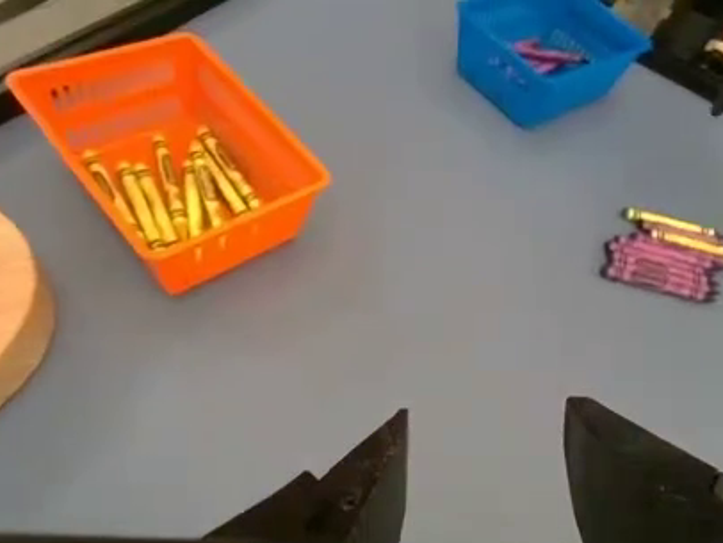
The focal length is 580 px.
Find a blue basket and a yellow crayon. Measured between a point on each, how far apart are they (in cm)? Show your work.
Blue basket: at (576, 25), depth ≈ 55.0 cm
Yellow crayon: at (132, 187), depth ≈ 35.1 cm
Offset in the image plane ≈ 38.4 cm
Depth offset = 55.0 − 35.1 = 19.9 cm
Distance = √(offset in the image plane² + depth offset²) = √(38.4² + 19.9²) = 43.3 cm
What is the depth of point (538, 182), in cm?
46.0
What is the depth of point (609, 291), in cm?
41.5
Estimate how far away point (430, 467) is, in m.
0.312
